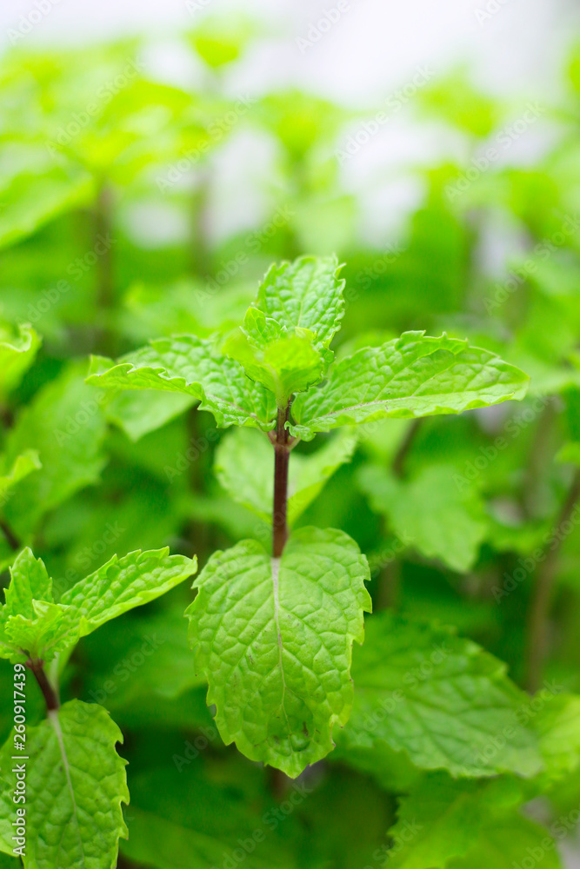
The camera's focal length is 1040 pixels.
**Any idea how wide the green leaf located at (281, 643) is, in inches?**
The span of the green leaf located at (281, 643) from edge to edge is 1.2 in.

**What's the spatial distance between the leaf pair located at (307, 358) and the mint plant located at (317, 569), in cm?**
Between the leaf pair located at (307, 358) and the mint plant located at (317, 569), the distance is 4.1 cm.

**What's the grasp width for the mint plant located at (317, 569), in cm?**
The mint plant located at (317, 569) is approximately 8.2 cm in width.

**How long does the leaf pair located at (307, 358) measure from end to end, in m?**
Physically, the leaf pair located at (307, 358) is about 0.083 m in length.

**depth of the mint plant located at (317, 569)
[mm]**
Relative to the camera, the mint plant located at (317, 569) sits at a depth of 201 mm.

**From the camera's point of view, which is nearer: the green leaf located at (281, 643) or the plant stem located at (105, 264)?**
Of the two, the green leaf located at (281, 643) and the plant stem located at (105, 264), the one nearest the camera is the green leaf.

